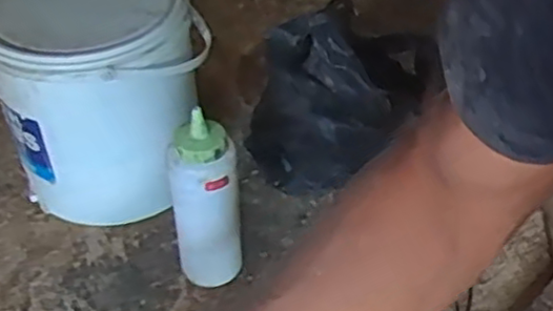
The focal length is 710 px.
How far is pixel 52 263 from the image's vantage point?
68.9 centimetres

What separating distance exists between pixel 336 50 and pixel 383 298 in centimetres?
31.6

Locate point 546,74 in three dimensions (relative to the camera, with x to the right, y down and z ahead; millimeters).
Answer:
(109, -33, 278)

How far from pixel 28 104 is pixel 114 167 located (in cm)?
9.2

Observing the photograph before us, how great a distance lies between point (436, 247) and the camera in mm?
380

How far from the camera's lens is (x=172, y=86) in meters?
0.639

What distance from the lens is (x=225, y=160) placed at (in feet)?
1.870

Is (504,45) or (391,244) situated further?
(391,244)

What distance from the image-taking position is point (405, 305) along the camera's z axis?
0.393 m

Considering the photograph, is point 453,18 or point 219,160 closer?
point 453,18

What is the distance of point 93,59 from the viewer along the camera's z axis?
0.589 metres

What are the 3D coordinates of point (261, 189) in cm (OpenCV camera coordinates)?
(-1.5, 3.5, 75.0)

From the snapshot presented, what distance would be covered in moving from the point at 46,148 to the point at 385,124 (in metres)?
0.302

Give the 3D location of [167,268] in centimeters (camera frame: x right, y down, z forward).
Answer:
(-9.9, 10.5, 68.2)

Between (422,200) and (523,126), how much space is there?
0.085 meters

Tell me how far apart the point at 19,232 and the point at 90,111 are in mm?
174

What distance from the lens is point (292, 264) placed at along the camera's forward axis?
0.401m

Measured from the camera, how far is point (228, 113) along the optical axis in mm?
843

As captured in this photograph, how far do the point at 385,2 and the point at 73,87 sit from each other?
1.790 feet

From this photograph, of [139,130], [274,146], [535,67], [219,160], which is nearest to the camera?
[535,67]

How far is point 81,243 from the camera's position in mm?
706

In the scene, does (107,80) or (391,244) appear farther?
(107,80)

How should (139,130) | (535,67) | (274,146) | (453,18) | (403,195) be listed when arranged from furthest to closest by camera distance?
(274,146), (139,130), (403,195), (453,18), (535,67)
